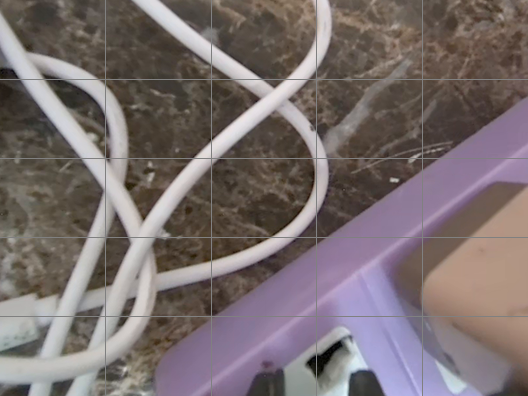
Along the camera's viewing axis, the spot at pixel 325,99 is 13 centimetres out.
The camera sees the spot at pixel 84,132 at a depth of 11 centimetres.
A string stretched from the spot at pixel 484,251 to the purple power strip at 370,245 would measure 3 centimetres.
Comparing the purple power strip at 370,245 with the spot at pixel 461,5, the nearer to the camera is the purple power strip at 370,245.
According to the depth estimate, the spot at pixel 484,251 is 9 centimetres from the camera.
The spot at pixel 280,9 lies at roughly 13 centimetres from the camera.
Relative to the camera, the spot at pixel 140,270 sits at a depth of 11 centimetres.
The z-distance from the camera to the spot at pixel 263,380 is 9 centimetres.
